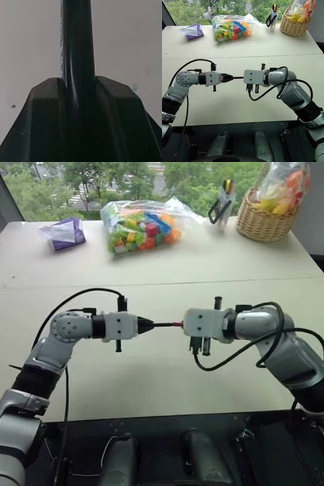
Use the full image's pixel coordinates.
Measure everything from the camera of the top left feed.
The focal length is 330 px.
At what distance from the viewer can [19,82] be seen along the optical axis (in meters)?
0.192

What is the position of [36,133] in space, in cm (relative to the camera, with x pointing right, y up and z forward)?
(-0.9, -1.1, 6.6)

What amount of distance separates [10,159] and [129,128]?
0.081ft

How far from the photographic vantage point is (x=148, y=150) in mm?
66

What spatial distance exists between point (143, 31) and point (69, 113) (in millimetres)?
96

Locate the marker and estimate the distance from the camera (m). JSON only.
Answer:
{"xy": [76, 32], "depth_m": 0.095}

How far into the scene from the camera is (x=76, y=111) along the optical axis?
8.4 cm

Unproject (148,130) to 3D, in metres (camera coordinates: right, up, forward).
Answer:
(0.014, -0.010, 0.070)

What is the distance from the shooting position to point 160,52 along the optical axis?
6.23 inches

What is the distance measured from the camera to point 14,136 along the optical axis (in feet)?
0.225

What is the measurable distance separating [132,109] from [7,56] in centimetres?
14.7

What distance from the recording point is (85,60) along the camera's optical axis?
92 millimetres

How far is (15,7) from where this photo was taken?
224mm

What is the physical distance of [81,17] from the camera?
0.098 meters
